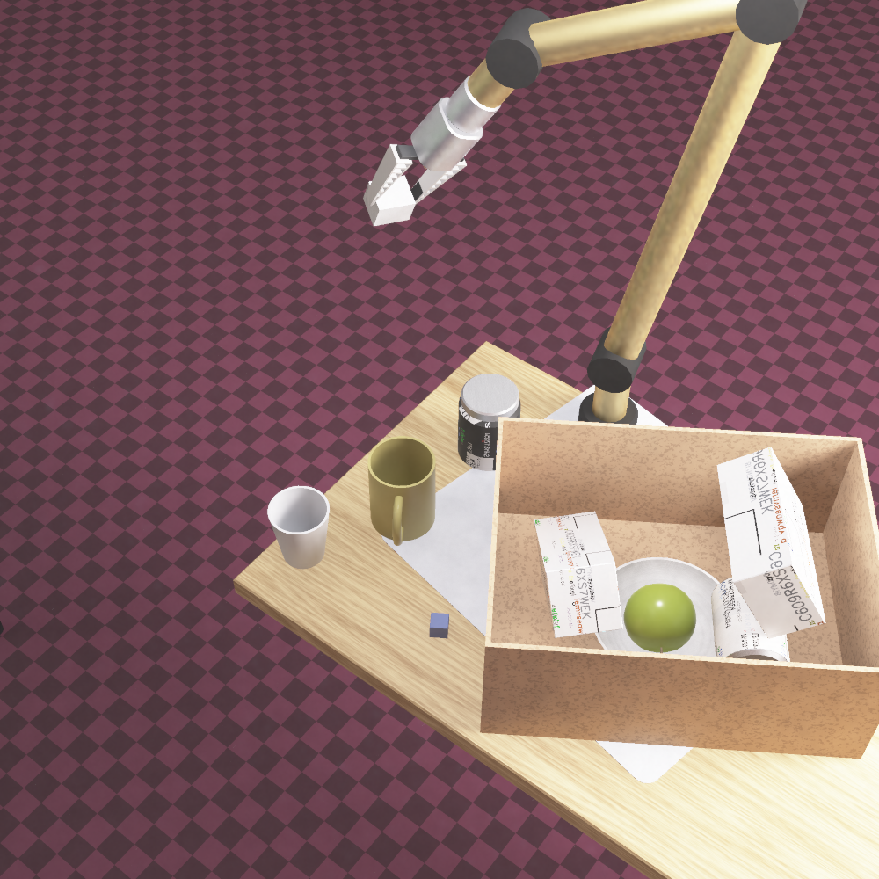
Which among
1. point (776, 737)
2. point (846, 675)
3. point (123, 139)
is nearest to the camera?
point (846, 675)

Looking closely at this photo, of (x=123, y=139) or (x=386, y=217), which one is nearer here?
(x=386, y=217)

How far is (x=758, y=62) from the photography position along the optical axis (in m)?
1.213

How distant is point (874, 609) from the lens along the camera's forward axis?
4.386ft

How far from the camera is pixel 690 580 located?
4.886ft

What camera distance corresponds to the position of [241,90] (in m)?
3.481

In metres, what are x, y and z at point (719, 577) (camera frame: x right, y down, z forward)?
(0.326, 0.160, 1.520)

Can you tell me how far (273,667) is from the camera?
91.16 inches

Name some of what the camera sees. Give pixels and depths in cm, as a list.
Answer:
- box [769,544]: 127.9 cm
- jar [483,417]: 155.2 cm

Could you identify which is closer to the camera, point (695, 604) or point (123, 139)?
point (695, 604)

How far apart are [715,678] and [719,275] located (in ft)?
6.148

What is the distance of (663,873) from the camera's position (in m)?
1.290

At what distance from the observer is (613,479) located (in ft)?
4.976

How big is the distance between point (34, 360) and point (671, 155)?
1635 mm

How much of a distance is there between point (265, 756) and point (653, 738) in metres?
1.004

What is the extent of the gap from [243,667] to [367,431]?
59.5 centimetres

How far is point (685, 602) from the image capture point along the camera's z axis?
55.36 inches

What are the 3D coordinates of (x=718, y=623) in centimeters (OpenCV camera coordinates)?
(29.2, 19.3, 136.9)
